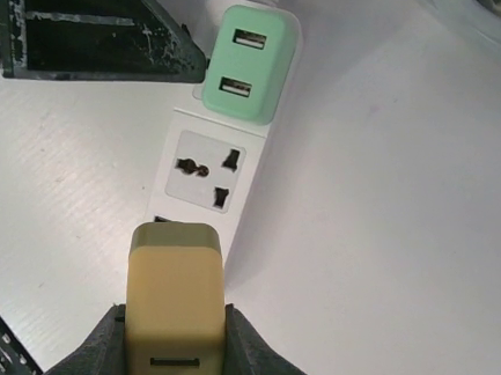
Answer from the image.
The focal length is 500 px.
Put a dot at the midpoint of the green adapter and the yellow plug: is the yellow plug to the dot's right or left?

left

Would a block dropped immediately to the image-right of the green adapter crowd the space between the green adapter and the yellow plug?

no

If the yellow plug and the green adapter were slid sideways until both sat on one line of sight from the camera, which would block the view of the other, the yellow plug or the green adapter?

the yellow plug

